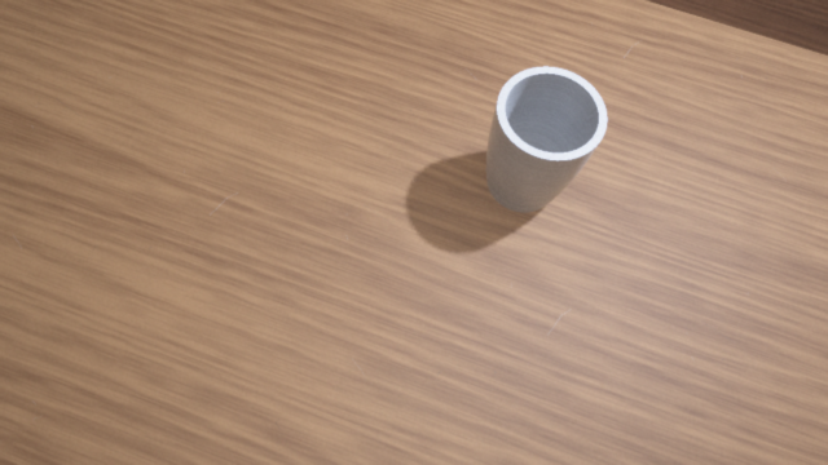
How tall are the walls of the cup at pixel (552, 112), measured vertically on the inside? 7.8cm
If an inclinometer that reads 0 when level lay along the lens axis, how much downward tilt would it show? 66°
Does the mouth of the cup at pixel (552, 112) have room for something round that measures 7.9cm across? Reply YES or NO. NO
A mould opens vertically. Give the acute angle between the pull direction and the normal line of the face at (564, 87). 90°
